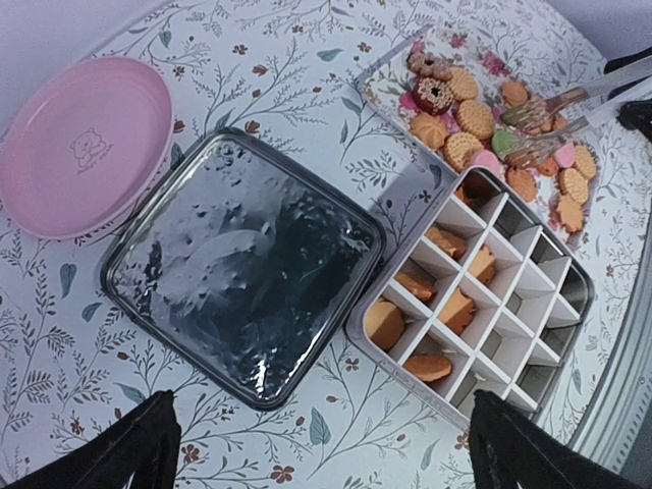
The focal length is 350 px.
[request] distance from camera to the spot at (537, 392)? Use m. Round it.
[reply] 0.24
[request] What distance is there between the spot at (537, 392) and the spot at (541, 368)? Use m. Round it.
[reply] 0.03
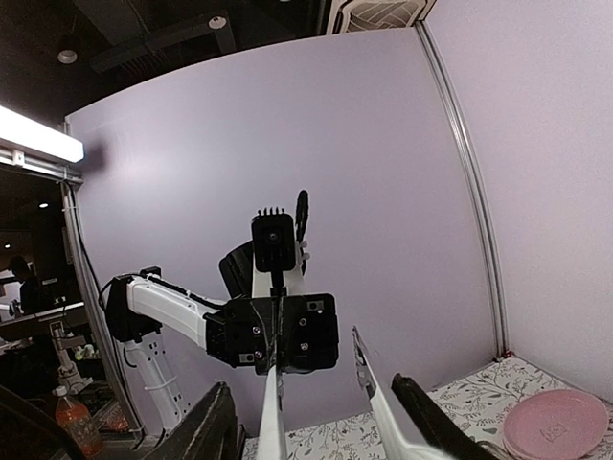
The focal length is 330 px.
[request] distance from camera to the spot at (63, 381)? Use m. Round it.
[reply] 0.99
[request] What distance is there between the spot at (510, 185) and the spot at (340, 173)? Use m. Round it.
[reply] 0.40
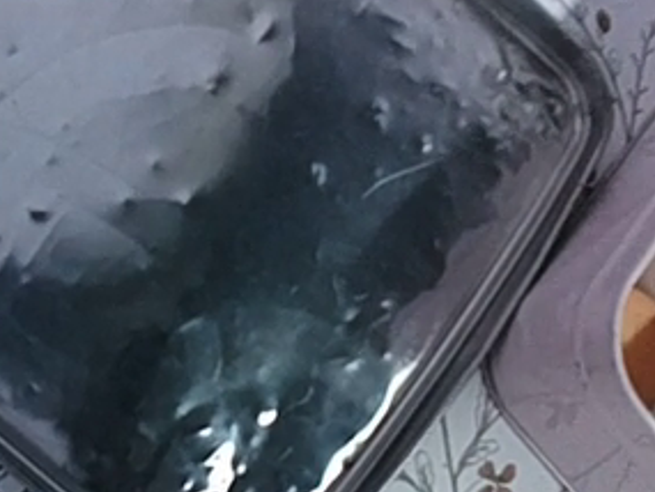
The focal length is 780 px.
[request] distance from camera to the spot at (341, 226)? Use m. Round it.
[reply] 0.19
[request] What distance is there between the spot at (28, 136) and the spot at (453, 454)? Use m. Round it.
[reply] 0.13
